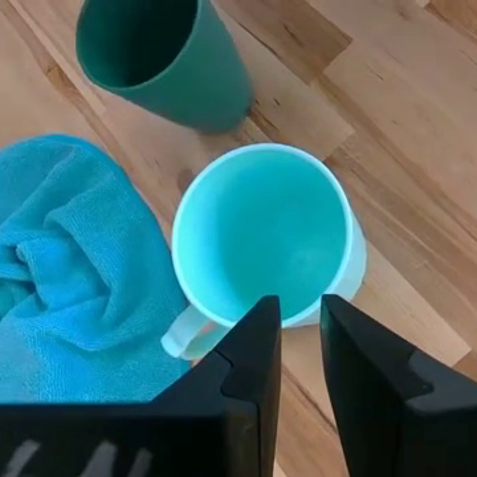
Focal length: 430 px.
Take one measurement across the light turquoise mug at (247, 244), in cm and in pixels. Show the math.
True size ≈ 8.7 cm
Opposite edges: (173, 266), (353, 213)
Size in pixels = √((353 − 173)² + (266 − 213)²) = 188 px
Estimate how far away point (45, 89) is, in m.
0.387
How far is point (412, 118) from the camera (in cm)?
27.5
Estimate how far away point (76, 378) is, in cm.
29.4
